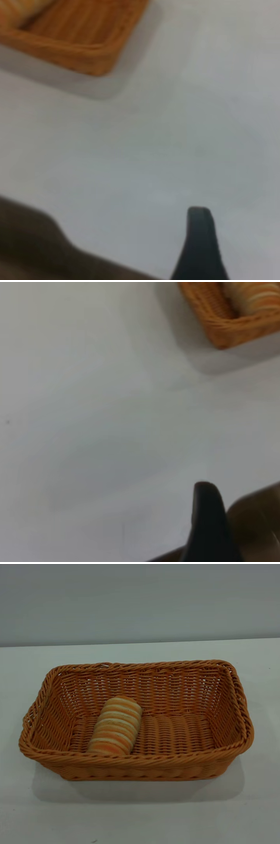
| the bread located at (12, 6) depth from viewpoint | 479 mm |
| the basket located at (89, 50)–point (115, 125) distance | 107 mm |
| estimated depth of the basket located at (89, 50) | 404 mm |
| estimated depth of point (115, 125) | 472 mm |
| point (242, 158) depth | 459 mm |
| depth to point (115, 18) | 532 mm |
